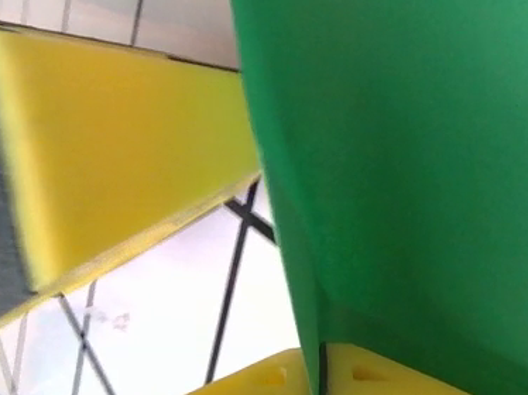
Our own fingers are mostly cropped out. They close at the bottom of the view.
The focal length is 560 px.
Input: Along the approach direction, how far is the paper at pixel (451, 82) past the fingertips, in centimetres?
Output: 2.2 cm.
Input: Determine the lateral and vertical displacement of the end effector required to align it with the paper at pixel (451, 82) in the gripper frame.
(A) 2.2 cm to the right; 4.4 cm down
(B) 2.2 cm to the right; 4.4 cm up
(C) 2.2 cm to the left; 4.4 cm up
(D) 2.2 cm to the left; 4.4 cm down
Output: (B)
